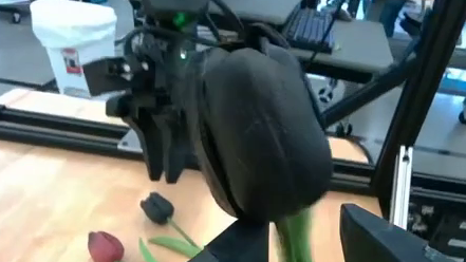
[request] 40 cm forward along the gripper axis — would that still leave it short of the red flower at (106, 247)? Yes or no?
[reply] no
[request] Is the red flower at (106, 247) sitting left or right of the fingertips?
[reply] left
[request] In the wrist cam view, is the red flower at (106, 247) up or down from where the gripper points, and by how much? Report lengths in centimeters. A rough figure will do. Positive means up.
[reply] -17
